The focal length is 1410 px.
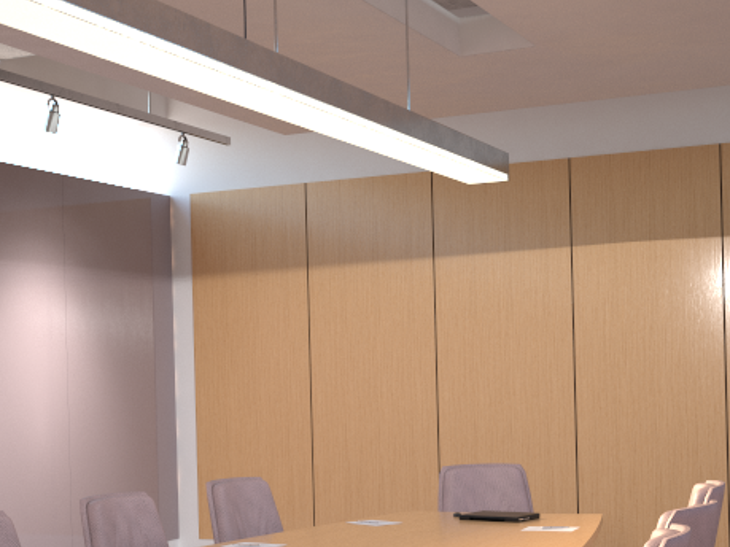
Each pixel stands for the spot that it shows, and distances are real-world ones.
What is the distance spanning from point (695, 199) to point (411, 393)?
258cm

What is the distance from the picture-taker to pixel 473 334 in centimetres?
1084

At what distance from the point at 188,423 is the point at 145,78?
474cm

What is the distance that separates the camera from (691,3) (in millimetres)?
6563

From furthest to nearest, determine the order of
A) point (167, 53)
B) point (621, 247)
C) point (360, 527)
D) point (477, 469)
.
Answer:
point (621, 247)
point (477, 469)
point (360, 527)
point (167, 53)

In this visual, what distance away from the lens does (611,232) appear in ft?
34.3

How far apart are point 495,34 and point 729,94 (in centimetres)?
342

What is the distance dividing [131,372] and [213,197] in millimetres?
1652

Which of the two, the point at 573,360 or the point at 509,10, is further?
the point at 573,360

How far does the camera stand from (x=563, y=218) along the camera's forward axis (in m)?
10.6

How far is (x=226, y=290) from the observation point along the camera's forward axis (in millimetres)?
11724

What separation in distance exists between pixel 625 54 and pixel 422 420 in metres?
4.22

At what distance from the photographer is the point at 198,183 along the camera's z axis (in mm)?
11894

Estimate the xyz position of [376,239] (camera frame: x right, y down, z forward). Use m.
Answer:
(0.09, -0.27, 11.22)

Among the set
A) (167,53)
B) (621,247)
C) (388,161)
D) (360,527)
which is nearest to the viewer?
(167,53)

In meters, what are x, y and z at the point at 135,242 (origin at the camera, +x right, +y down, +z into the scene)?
(-1.86, -0.25, 11.46)

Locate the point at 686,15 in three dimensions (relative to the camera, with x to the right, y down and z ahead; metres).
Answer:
(1.49, -1.19, 6.76)

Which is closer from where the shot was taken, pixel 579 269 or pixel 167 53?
pixel 167 53

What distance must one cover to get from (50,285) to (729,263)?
4895mm

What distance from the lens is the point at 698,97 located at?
10.3 metres

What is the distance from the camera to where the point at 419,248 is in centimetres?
1106

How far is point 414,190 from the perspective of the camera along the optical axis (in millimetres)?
11108

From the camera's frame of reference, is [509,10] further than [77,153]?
No
